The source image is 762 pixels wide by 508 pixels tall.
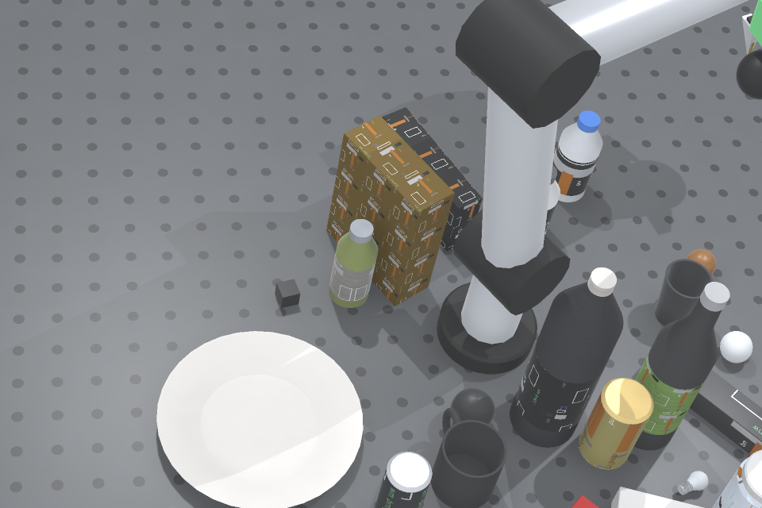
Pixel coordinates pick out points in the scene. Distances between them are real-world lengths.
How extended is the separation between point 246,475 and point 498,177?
49.5 cm

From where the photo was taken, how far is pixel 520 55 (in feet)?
4.84

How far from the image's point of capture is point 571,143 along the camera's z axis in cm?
210.9

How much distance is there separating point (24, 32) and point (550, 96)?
1.04 m

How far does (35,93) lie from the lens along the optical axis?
2.18m

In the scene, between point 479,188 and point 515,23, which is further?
point 479,188

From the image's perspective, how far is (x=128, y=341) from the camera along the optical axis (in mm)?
1948

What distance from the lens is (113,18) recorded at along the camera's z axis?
228.5 centimetres

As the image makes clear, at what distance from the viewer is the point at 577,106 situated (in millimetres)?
2309

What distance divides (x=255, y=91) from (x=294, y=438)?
0.59m

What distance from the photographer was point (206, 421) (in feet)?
6.20

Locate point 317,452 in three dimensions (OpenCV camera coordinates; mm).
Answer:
(-78, 247, 1881)

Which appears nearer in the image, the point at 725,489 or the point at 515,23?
the point at 515,23

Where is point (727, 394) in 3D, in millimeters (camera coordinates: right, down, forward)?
(452, 184, 1980)

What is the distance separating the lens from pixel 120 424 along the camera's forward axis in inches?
73.80

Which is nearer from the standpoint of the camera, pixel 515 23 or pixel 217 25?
pixel 515 23

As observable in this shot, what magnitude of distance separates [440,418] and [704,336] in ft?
1.19
